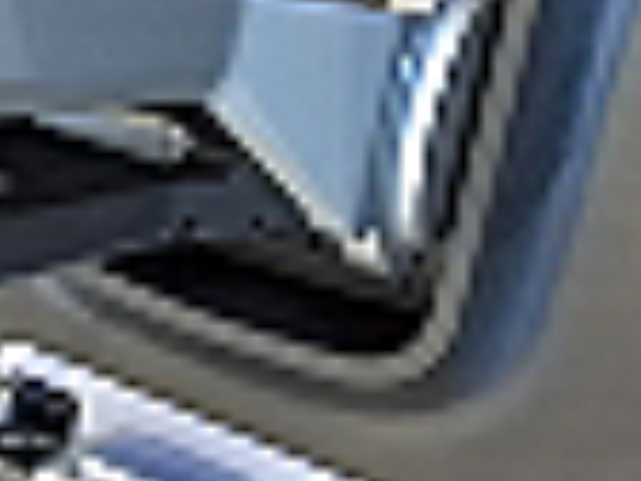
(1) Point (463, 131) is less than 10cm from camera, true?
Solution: nope
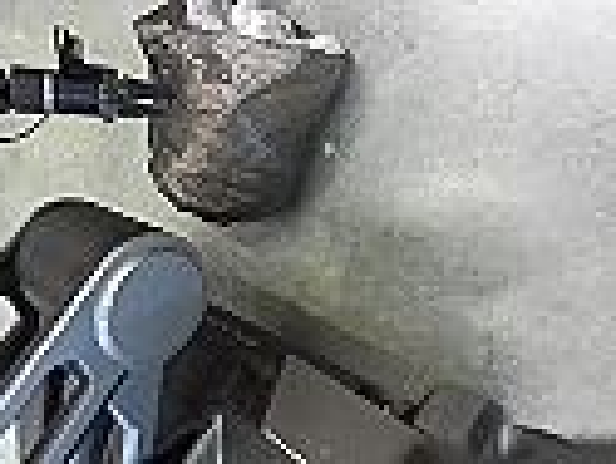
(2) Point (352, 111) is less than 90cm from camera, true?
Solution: yep
